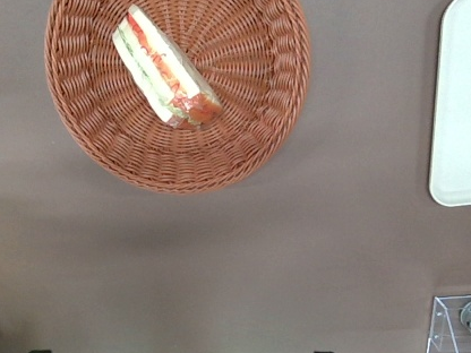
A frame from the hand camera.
<question>Could a parallel gripper set to 10 cm close around the sandwich located at x=177, y=92?</question>
<answer>yes</answer>
<question>What is the maximum extent of the sandwich located at x=177, y=92 in cm?</question>
<answer>14.2</answer>
